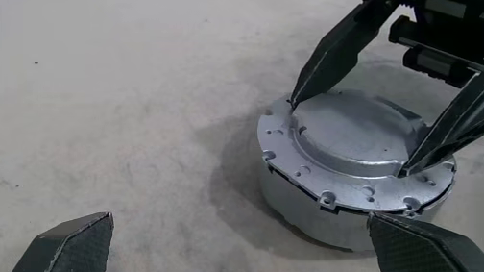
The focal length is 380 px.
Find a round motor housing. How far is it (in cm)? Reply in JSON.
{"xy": [336, 151], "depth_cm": 17.3}
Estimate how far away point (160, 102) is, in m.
0.286
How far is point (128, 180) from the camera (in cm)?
22.9
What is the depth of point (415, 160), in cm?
16.9
